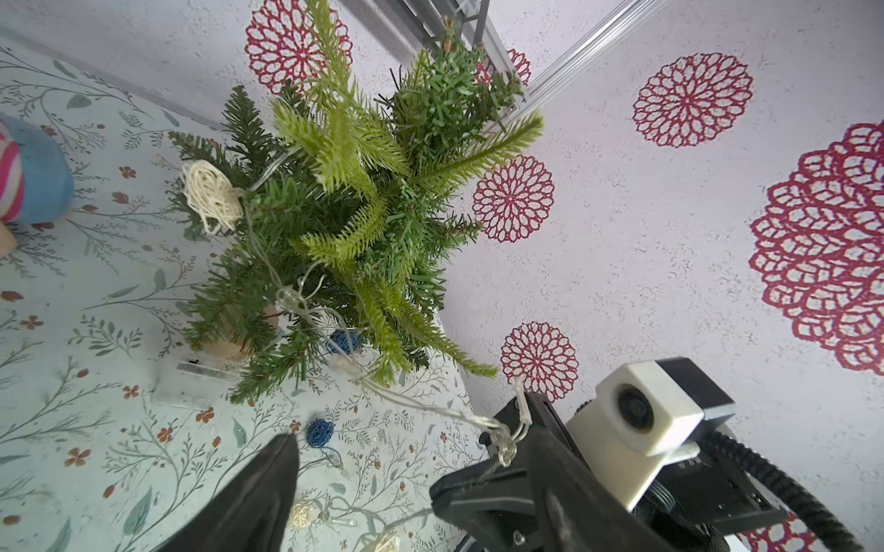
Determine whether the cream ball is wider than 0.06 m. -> No
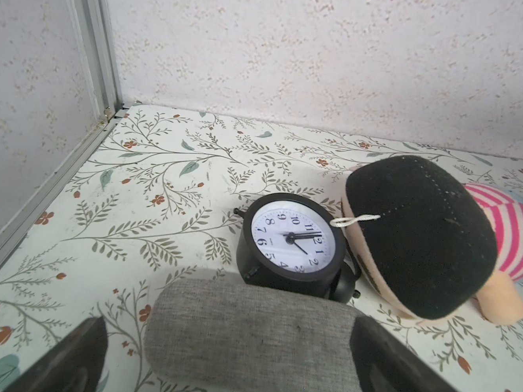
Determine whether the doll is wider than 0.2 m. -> No
